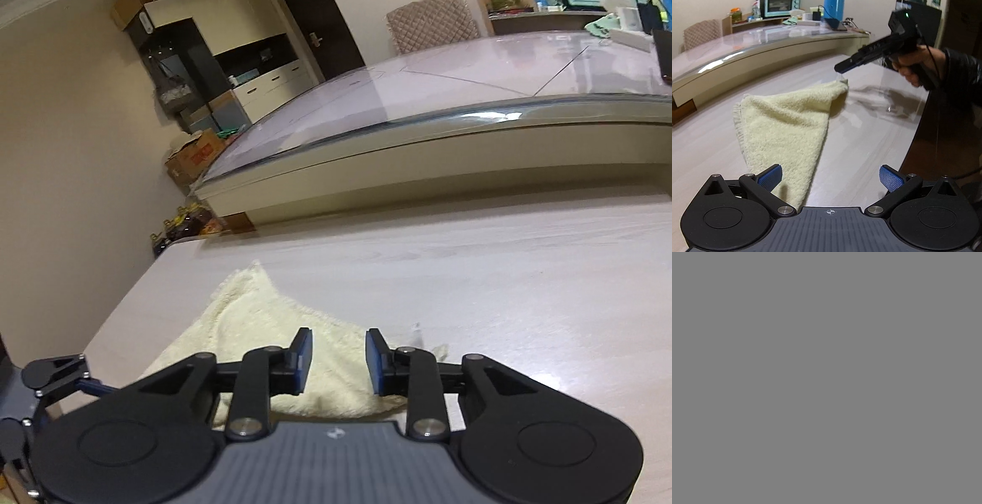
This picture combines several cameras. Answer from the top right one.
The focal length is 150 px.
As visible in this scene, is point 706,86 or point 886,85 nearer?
point 706,86

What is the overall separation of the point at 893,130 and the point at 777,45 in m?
0.360

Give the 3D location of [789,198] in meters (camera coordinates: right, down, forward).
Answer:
(-0.041, 0.077, 0.148)

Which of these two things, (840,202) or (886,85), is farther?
(886,85)

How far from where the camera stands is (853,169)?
18.6 cm

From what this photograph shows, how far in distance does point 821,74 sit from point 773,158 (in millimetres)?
289

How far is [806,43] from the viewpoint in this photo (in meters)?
0.441

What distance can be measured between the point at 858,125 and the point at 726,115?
9.68 inches

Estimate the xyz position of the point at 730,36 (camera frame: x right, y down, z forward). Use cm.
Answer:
(-50.5, -46.4, 57.7)

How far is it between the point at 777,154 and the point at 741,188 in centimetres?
11.0

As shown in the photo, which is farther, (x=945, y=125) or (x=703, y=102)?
(x=945, y=125)

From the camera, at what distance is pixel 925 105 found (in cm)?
32.8

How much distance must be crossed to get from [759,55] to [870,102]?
11.76 inches

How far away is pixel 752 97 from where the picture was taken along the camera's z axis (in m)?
0.262

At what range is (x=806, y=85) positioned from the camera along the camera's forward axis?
34.8 cm

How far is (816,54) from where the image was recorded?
0.517 metres

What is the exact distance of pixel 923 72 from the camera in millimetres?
242

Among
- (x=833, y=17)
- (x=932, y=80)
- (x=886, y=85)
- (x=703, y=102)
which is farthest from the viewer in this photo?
(x=833, y=17)

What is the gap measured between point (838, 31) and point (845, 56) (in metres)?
0.138

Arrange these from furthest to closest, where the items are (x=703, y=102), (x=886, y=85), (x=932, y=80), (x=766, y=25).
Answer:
(x=766, y=25) → (x=886, y=85) → (x=703, y=102) → (x=932, y=80)

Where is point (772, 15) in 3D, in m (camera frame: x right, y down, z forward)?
(-0.576, -1.153, 1.209)

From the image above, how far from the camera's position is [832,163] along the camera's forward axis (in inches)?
7.51

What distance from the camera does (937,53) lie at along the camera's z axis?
21.6 cm
